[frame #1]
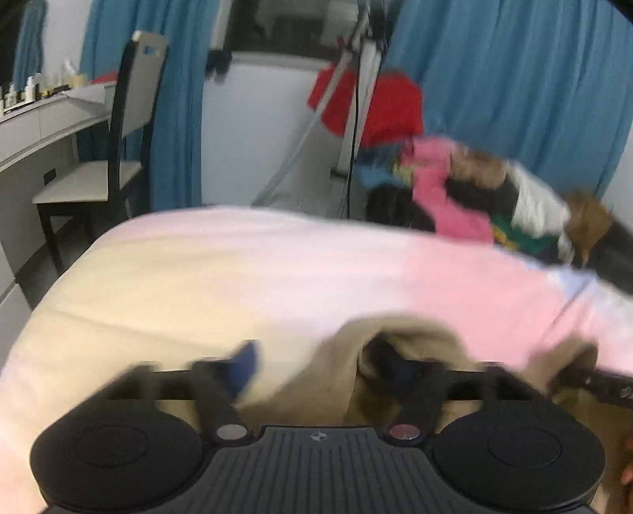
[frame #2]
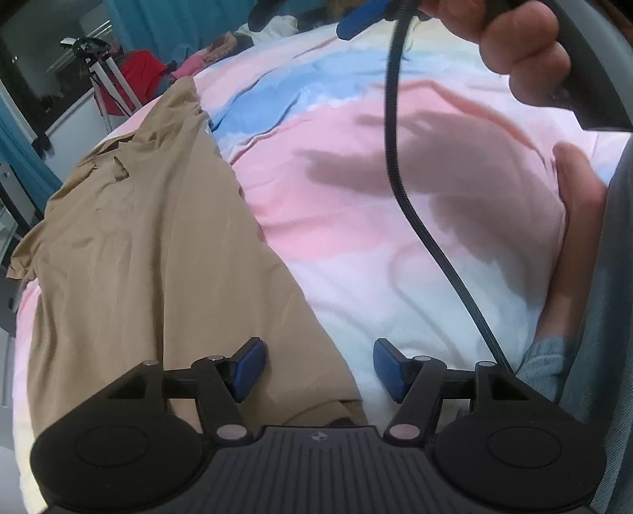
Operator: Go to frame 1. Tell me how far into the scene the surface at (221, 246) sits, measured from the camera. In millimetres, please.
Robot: roughly 197 mm
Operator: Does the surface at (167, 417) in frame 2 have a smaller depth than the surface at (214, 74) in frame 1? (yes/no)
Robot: yes
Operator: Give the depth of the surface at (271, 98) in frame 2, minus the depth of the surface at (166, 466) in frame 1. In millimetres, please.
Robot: 326 mm
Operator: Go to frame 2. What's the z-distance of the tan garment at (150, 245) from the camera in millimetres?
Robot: roughly 214 mm
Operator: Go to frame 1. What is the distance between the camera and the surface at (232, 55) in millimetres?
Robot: roughly 974 mm
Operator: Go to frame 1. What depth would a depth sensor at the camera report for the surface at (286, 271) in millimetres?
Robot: roughly 190 mm
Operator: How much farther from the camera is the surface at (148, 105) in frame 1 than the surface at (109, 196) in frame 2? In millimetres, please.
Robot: 518 mm
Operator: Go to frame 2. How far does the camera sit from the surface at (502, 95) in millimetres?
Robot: roughly 253 mm
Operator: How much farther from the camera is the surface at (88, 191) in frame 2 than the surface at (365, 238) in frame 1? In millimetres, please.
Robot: 125 mm
